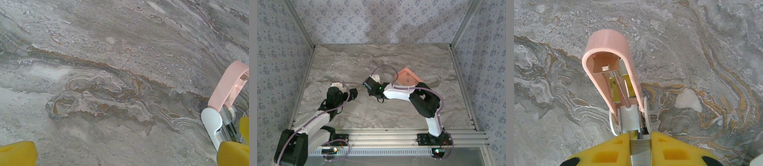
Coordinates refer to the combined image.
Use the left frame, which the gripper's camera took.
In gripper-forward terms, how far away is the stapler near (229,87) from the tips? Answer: Still 0.101 m.
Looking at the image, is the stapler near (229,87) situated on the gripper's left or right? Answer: My answer: right.
